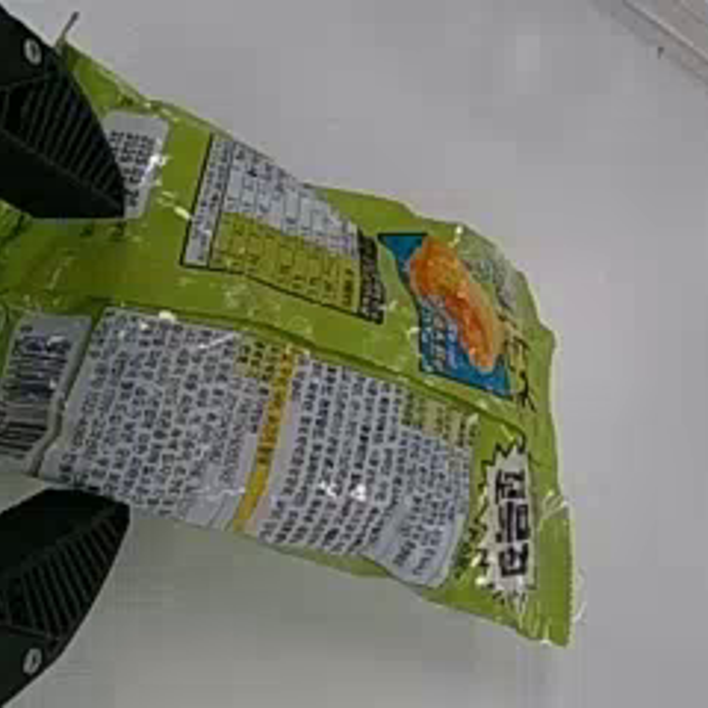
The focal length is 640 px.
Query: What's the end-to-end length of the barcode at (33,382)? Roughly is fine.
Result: ~32 mm
